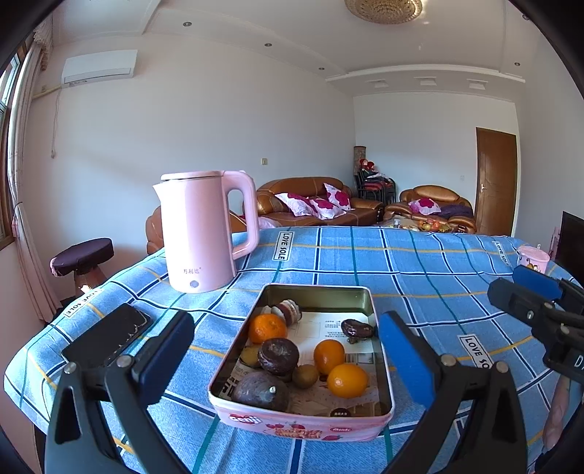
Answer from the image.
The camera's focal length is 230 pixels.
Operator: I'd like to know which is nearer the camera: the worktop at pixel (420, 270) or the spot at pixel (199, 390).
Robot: spot at pixel (199, 390)
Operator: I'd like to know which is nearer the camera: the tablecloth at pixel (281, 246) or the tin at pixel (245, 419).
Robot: tin
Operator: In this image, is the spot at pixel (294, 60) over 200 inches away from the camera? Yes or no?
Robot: no
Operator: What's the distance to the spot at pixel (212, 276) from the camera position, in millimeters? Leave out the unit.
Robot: 387
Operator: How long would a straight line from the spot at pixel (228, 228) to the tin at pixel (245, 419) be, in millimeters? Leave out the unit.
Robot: 330
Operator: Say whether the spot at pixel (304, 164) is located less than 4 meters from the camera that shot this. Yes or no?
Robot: yes
